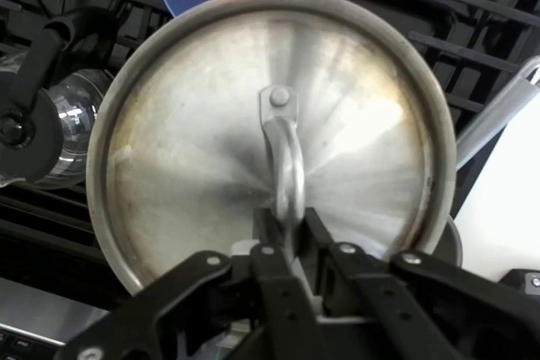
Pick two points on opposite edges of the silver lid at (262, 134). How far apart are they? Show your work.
Actual span ~ 18.2 cm
Opposite edges: (88, 158), (447, 109)
Apparent span = sqrt((447 - 88)**2 + (158 - 109)**2) = 362 px
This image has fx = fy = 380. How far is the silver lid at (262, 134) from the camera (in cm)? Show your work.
Distance from the camera = focal length * actual span / apparent span = 380 * 18.2 / 362 = 19.1 cm
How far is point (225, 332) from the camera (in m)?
0.125
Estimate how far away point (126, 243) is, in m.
0.211
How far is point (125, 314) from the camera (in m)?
0.096
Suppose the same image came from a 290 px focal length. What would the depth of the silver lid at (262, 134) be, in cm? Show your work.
Distance from the camera = focal length * actual span / apparent span = 290 * 18.2 / 362 = 14.6 cm
